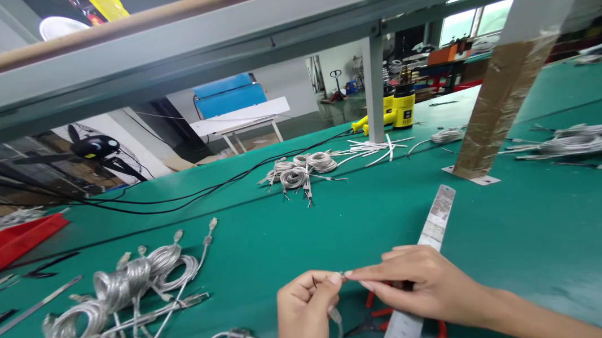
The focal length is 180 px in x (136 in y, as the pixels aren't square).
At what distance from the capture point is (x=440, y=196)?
1.002ft

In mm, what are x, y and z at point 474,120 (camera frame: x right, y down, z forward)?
(323, -118, 355)

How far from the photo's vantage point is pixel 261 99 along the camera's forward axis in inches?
92.88

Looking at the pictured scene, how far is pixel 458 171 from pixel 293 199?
0.408m

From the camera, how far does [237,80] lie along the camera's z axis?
2.163 m

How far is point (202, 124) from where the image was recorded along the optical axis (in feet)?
8.004

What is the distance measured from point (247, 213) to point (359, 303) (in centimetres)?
35.0

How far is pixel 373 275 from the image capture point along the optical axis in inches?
6.65

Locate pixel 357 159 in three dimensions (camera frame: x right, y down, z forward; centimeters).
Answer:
(19.3, -4.0, 62.7)

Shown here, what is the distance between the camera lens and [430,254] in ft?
0.552

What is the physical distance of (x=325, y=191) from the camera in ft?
1.595

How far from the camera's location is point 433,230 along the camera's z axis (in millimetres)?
242

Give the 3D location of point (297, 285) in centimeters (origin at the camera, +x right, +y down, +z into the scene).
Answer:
(-0.4, 16.8, 17.8)

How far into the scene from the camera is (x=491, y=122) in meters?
0.335
